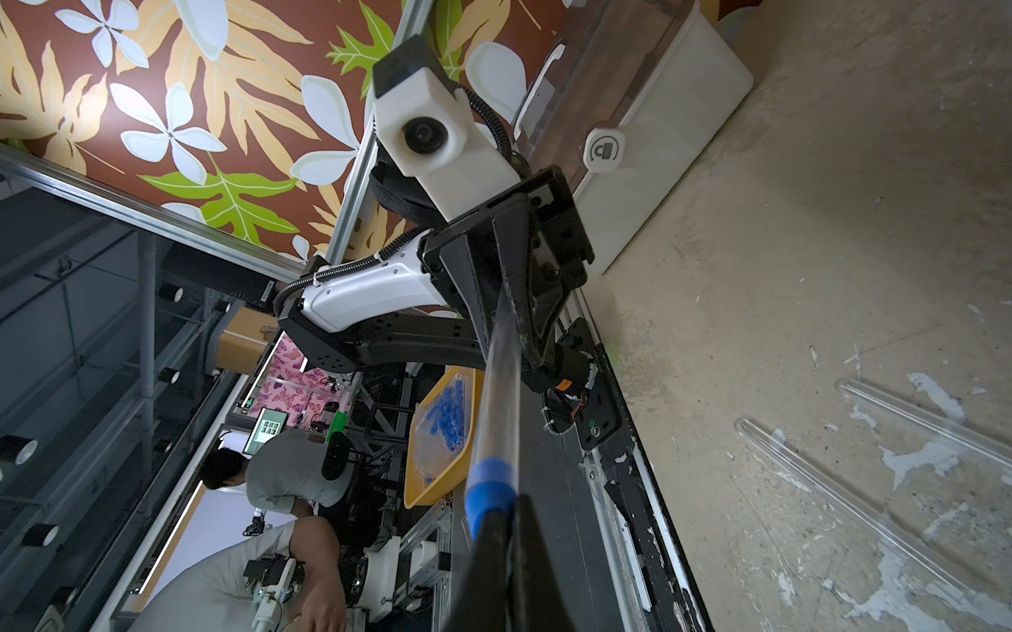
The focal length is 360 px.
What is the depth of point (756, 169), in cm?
40.4
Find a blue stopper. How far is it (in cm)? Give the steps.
Position in the image: (491, 484)
Edges: (465, 501), (516, 492)
Span in the image = sqrt((516 - 465)**2 + (501 - 492)**2) = 52 px
Real span ~ 1.4 cm
Distance = focal length * real span / span in the image = 360 * 1.4 / 52 = 9.7 cm
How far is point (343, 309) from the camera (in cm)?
39.8
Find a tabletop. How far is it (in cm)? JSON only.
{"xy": [820, 190], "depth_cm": 33.4}
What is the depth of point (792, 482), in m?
0.282
